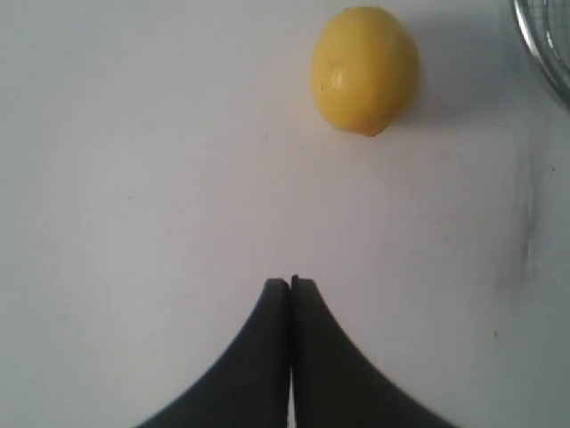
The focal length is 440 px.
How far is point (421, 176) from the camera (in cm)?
26.6
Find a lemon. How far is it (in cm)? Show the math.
Location: (365, 80)
Edges: (312, 71), (419, 71)
Size in the image = 419 - 312 = 107 px
True size: about 5.5 cm
Distance from the camera = focal length * true size / size in the image = 440 * 5.5 / 107 = 22.6 cm
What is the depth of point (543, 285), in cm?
26.1
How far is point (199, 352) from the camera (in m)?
0.258
